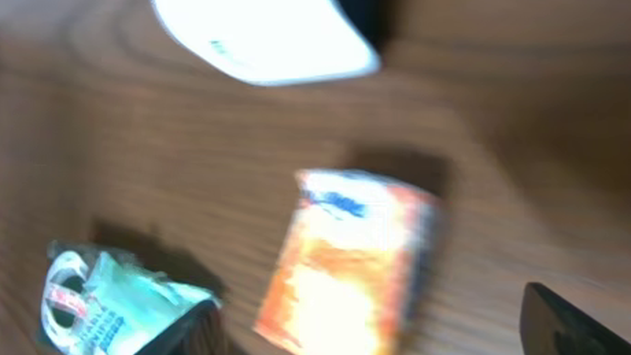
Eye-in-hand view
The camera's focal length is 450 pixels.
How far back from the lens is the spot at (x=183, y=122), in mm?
280mm.
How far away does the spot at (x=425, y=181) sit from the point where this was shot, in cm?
17.8cm.
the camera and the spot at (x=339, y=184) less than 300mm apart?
Yep.
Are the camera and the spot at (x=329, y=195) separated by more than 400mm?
Nope.
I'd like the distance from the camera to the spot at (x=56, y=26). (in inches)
16.3in.
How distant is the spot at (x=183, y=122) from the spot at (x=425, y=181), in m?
0.165m.
